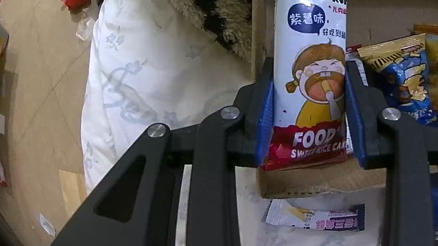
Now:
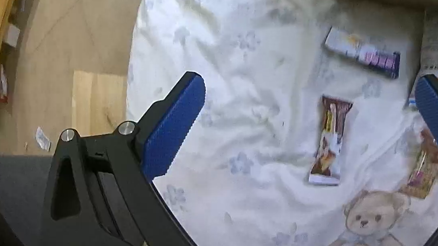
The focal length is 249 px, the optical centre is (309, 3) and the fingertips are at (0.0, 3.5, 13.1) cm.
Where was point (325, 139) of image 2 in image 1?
out of view
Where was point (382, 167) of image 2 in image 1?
out of view
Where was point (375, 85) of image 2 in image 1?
[336, 240]
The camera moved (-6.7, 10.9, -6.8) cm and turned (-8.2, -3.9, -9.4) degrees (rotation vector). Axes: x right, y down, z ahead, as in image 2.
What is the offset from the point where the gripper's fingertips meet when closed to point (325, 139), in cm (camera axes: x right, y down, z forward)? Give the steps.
In image 1: out of view, so can't triangulate
Depth by eye ≈ 20.5 cm
Right of the camera ≈ 1.5 cm
Down from the camera ≈ 12.6 cm
From the fingertips = (right, down, depth) - fingertips = (1.5, 12.6, 20.5) - (0.0, 3.5, 13.1) = (1.5, 9.1, 7.4) cm
Between the fingers? no
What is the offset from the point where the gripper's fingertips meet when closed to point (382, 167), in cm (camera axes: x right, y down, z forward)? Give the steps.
In image 1: out of view, so can't triangulate
Depth by eye ≈ 20.0 cm
Right of the camera ≈ 7.2 cm
Down from the camera ≈ 16.2 cm
From the fingertips = (right, down, depth) - fingertips = (7.2, 16.2, 20.0) - (0.0, 3.5, 13.1) = (7.2, 12.7, 6.9) cm
Between the fingers? no
